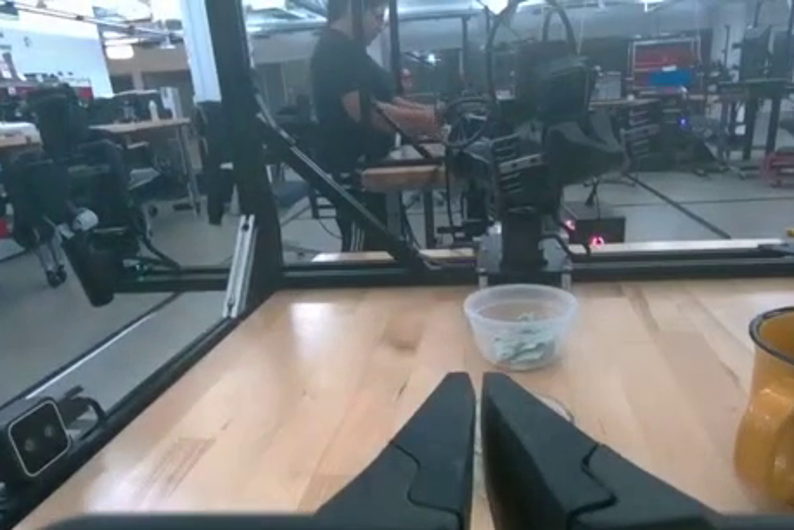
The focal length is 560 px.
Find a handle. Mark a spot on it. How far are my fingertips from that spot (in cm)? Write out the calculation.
Where the fingertips would meet: at (481, 407), depth ~ 10.9 cm
Handle: at (782, 406), depth ~ 29.1 cm
Ahead = object depth - fingertip depth = 29.1 - 10.9 = 18.2 cm
Right of the fingertips ~ 17.5 cm
Down from the fingertips ~ 3.1 cm
Distance = sqrt(ahead**2 + right**2 + down**2) = sqrt(18.2**2 + 17.5**2 + 3.1**2) = 25.4 cm
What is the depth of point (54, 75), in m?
4.199
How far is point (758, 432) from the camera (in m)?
0.296
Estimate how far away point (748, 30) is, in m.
4.209
